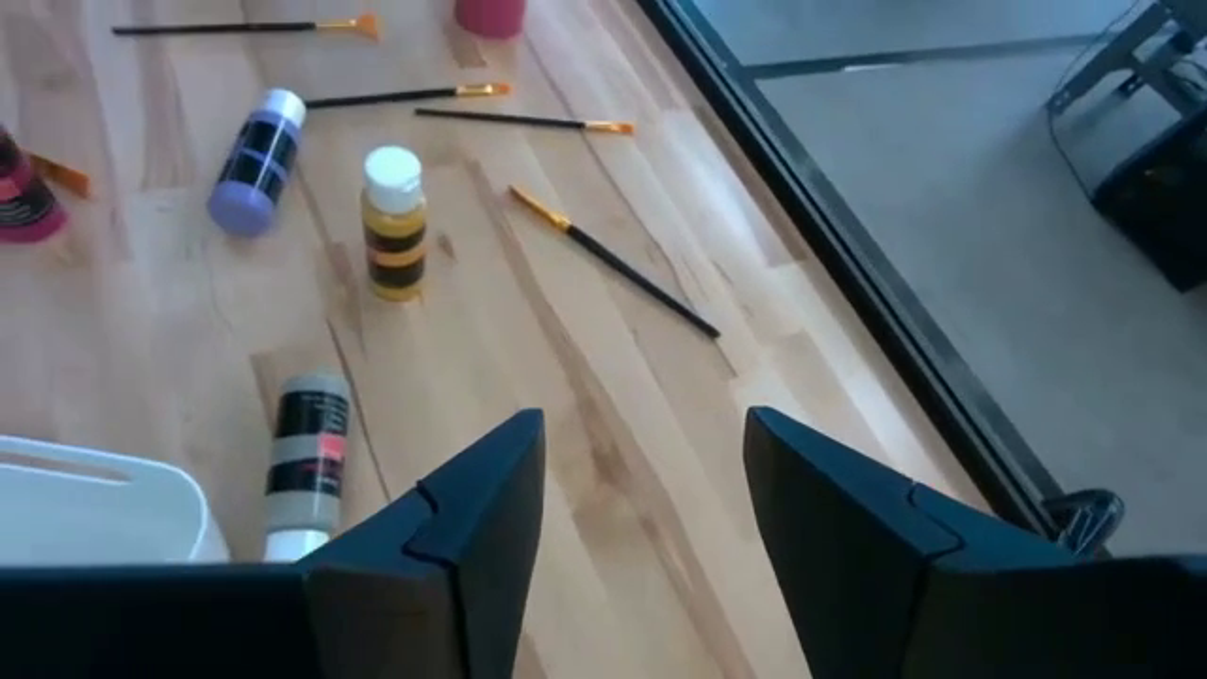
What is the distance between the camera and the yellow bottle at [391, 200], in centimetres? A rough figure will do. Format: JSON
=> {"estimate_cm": 30}
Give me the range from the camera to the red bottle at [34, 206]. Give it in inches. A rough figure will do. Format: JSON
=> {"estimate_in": 13}
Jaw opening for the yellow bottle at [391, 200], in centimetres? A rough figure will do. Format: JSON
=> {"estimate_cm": 3}
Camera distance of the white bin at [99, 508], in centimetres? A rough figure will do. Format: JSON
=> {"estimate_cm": 26}
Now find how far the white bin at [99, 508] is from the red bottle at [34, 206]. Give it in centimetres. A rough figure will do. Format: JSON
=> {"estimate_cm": 18}
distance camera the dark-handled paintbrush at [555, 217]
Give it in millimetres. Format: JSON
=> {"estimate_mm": 433}
